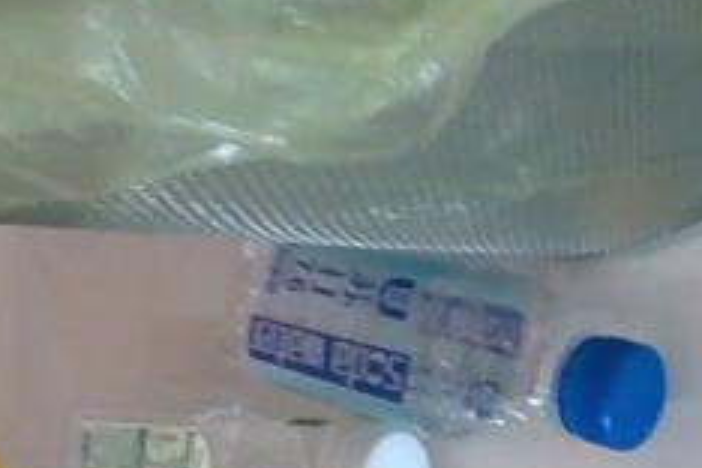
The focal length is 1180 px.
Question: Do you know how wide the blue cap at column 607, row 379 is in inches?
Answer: Approximately 1.2 in.

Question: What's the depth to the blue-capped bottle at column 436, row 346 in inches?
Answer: Approximately 14.5 in.

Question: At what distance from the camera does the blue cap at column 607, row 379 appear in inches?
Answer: Approximately 13.2 in.

